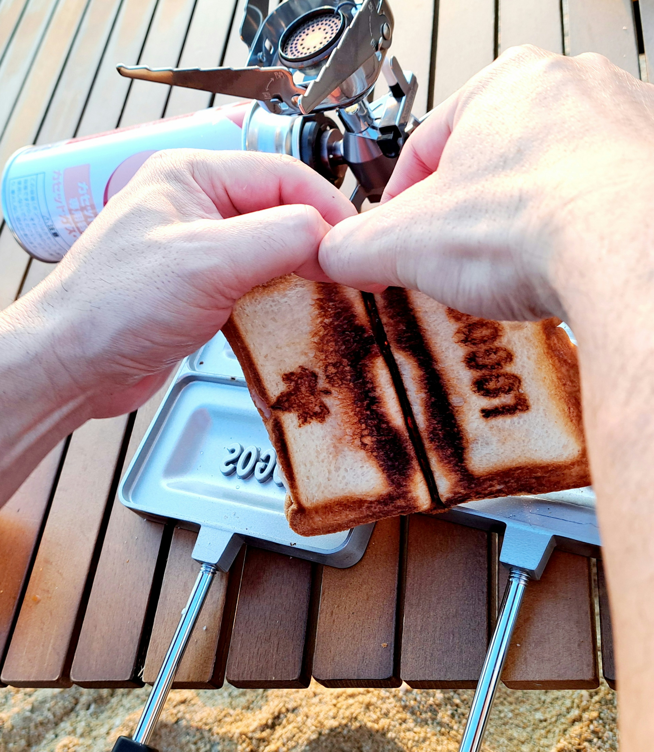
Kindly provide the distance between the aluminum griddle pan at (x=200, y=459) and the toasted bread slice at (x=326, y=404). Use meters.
0.070 m
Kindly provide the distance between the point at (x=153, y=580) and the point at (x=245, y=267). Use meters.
0.140 m
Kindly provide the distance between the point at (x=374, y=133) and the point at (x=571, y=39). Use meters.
0.149 m
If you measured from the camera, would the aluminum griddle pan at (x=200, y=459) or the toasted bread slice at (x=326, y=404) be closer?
the toasted bread slice
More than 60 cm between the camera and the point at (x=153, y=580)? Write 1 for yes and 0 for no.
0
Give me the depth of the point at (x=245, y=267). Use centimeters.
22.2 cm
